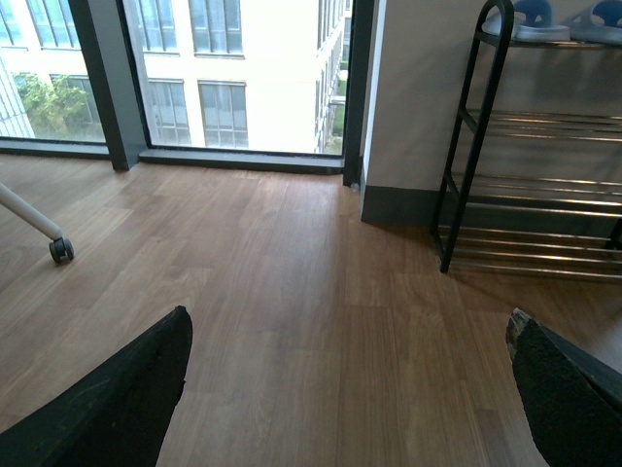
depth from camera for point (132,199)
(Unit: m) Roughly is fine.
=> Approx. 1.3 m
depth from camera for point (308,308)
(Unit: m) Roughly is fine.
=> Approx. 0.8 m
depth from camera for point (492,299)
(Unit: m) Roughly is fine.
=> Approx. 0.8 m
